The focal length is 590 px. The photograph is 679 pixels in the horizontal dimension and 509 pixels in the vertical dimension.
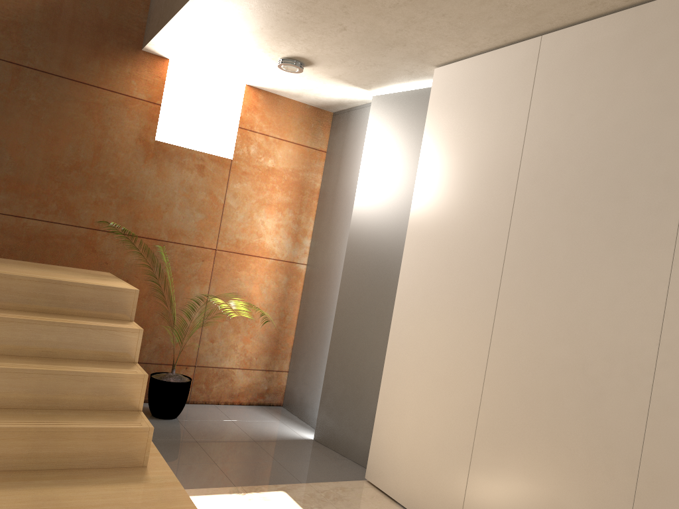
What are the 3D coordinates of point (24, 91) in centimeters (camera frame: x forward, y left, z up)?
(384, 205, 106)

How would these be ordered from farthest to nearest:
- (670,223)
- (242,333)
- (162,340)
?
(242,333) > (162,340) > (670,223)

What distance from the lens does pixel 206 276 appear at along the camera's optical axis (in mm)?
4546

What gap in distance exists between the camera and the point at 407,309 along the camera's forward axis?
3.38 m

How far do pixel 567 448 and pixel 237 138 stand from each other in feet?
10.8

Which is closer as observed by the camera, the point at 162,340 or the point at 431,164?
the point at 431,164

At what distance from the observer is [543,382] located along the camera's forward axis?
2.51 meters

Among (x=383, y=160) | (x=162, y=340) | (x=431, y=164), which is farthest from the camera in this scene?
(x=162, y=340)

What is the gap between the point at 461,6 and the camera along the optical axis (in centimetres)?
271

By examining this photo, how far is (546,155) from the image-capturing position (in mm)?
2694

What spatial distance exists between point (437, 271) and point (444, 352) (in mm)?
443

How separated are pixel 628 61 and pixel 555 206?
652 mm

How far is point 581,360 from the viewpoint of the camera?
2.38 m

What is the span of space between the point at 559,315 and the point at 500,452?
2.25 feet

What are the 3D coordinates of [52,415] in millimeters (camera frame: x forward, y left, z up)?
(2601, 1269, -711)

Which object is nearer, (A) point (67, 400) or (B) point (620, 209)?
(B) point (620, 209)

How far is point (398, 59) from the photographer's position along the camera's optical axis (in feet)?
11.5

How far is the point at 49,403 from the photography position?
2670 millimetres

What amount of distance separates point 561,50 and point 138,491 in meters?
2.67

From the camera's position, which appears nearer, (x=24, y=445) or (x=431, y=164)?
(x=24, y=445)

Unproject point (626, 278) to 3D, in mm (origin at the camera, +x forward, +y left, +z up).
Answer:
(2263, -1106, -91)

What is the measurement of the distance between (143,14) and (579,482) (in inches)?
156

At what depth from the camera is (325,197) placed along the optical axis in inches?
192
